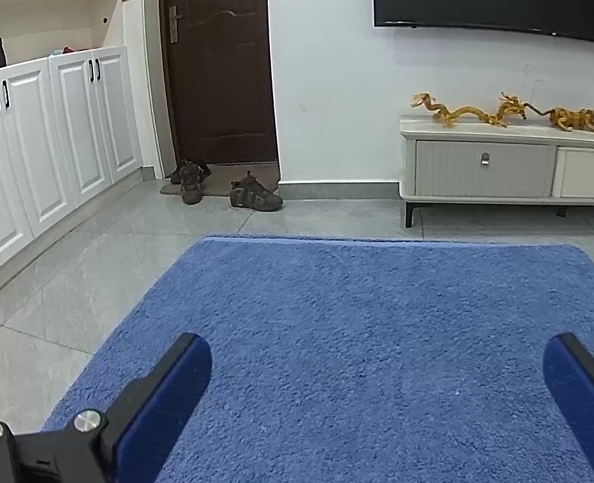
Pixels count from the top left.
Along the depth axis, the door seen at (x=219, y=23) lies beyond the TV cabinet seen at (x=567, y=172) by 0.94 metres.
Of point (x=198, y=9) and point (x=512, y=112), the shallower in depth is point (x=512, y=112).
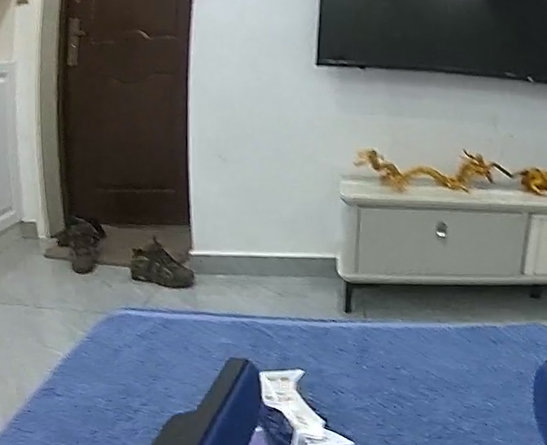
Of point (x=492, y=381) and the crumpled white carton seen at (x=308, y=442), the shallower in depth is the crumpled white carton seen at (x=308, y=442).
